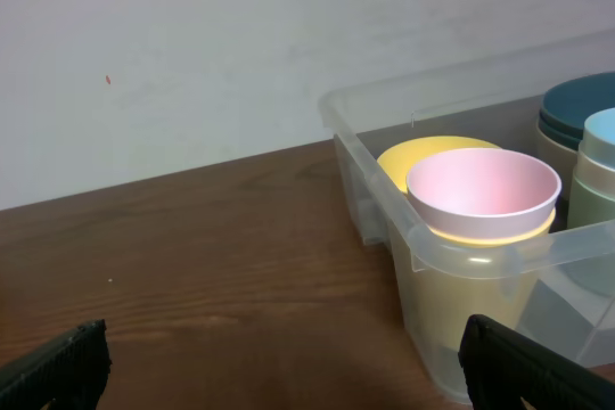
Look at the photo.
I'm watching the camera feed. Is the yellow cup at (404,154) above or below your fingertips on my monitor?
Above

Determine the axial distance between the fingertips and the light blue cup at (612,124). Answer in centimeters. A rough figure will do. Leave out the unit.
17

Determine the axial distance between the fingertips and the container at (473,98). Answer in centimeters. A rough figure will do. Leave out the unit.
32

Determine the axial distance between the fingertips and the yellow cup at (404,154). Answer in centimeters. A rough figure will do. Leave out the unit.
30

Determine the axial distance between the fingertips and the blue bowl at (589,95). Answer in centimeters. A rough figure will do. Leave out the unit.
29

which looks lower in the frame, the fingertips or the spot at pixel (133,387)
The spot at pixel (133,387)

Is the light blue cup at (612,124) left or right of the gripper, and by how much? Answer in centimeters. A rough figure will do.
right by 22

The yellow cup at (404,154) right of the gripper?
Yes

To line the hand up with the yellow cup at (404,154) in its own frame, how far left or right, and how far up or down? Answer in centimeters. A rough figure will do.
right by 13, then down by 5

